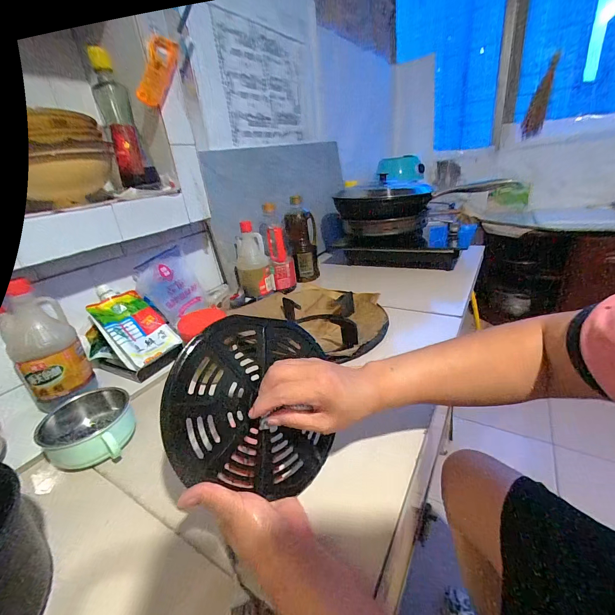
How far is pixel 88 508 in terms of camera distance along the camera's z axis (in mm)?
366

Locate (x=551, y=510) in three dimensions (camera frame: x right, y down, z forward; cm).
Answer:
(37.2, 31.0, 47.5)

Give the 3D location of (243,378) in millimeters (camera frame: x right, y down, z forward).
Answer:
(-69, 77, 336)

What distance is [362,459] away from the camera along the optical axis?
1.280 feet

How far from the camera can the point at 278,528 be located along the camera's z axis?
0.898 ft

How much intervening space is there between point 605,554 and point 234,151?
105.1 cm

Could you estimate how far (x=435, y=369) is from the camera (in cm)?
34.7

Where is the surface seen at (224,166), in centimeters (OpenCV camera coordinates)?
(-21.3, -36.2, 79.9)

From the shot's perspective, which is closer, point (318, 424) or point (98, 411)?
point (318, 424)

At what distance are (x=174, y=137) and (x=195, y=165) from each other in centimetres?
7.0

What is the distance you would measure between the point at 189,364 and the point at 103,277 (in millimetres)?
422

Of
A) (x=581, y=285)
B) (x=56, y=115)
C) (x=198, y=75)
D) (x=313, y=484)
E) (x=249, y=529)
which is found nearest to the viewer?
(x=249, y=529)

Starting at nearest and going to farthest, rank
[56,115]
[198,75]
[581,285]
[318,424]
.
1. [318,424]
2. [56,115]
3. [198,75]
4. [581,285]

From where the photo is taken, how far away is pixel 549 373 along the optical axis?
1.111 feet

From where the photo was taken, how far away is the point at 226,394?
322mm

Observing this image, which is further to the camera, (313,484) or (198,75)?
(198,75)

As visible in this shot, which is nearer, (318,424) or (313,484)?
(318,424)

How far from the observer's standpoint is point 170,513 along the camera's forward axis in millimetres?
344

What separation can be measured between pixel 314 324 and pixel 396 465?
433 mm

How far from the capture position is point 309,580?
245mm

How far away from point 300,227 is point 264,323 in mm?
601

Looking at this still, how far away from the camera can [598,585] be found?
409 millimetres

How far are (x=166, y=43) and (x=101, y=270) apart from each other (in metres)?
0.432
